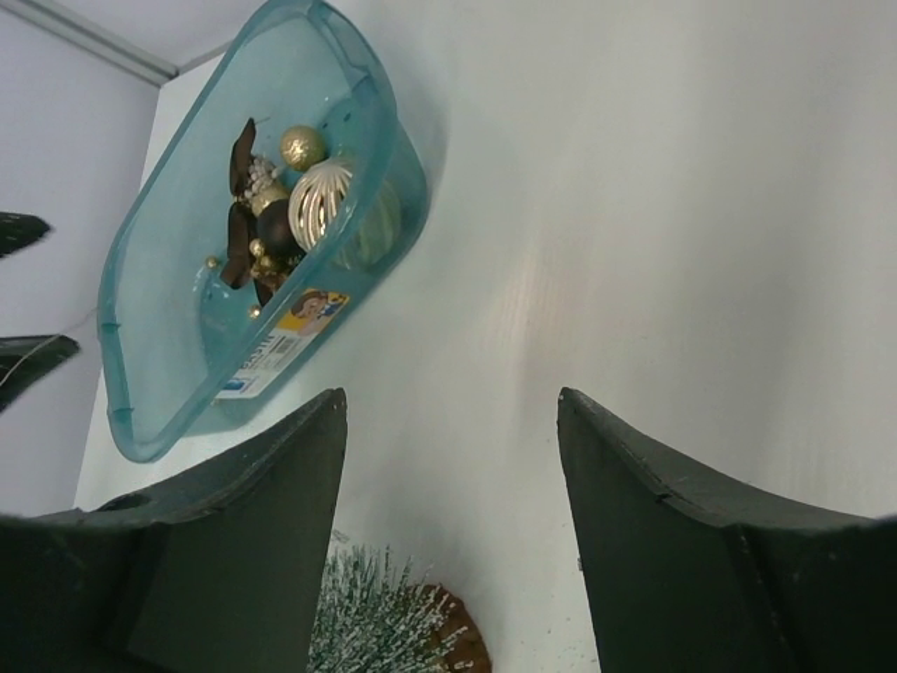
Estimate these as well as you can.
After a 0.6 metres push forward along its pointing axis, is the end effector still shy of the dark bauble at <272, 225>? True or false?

false

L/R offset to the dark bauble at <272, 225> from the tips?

left by 0.143 metres

